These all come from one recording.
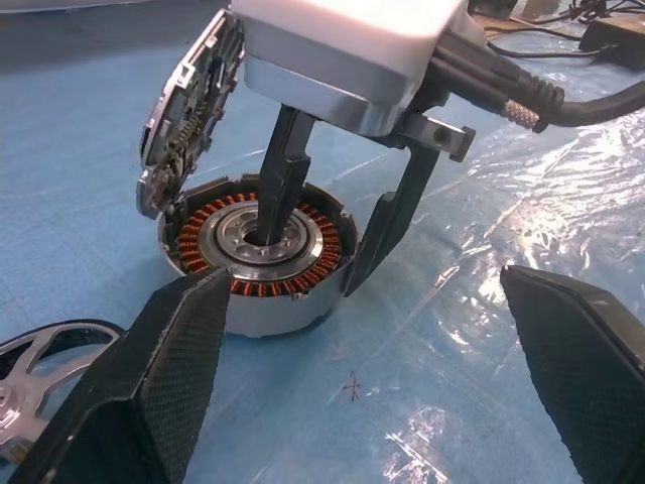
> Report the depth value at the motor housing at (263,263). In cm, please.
17.4 centimeters
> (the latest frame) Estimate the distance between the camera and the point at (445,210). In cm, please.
27.0 centimeters
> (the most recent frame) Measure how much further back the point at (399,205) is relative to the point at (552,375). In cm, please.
8.3 centimeters
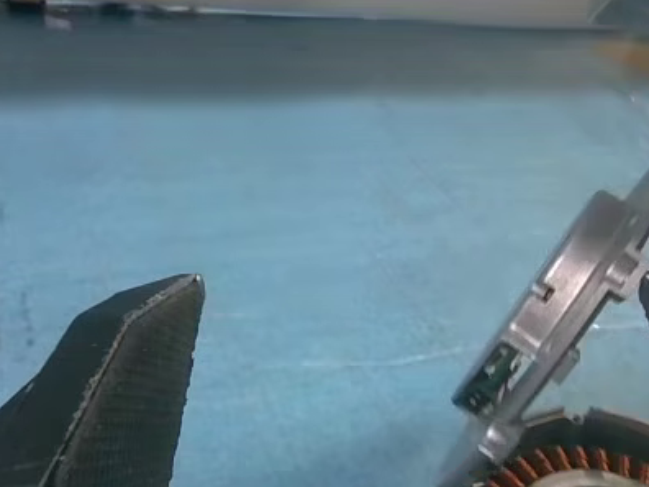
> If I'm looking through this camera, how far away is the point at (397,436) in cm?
21.2 centimeters
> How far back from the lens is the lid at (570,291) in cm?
13.8 centimeters
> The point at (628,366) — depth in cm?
25.7 centimeters
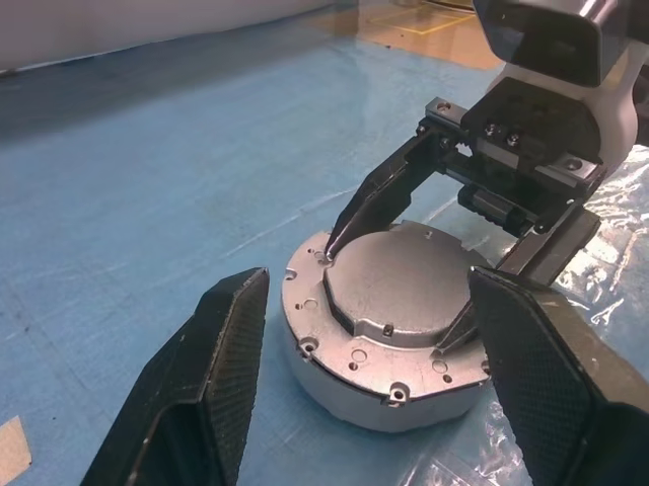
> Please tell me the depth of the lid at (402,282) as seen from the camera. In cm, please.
15.8 centimeters
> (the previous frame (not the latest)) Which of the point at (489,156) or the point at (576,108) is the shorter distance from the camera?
The point at (489,156)
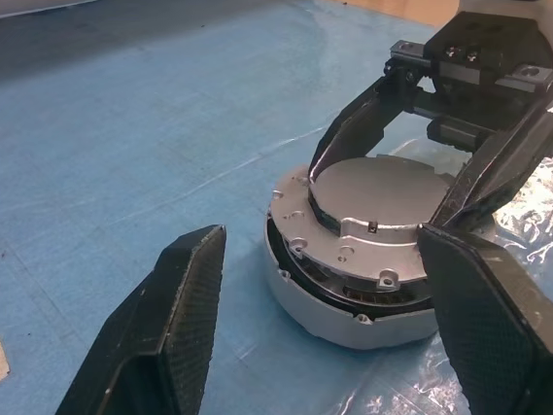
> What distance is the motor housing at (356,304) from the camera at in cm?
14.3 centimeters
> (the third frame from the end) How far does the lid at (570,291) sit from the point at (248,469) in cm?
11.2 centimeters
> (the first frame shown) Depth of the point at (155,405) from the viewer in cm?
6.2 centimeters
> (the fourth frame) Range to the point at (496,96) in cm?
16.1 centimeters
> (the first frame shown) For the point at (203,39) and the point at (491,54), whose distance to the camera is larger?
The point at (203,39)
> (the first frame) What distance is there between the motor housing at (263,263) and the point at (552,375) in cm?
12.1 centimeters
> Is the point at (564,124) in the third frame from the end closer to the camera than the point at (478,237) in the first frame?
No
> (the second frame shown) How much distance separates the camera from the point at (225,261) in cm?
28.7 centimeters
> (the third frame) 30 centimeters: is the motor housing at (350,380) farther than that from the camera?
No
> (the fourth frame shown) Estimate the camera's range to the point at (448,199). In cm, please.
13.2 centimeters
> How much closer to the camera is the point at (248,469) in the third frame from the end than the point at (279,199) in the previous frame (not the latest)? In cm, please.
8.7 centimeters
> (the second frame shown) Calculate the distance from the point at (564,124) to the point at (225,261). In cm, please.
34.3 centimeters
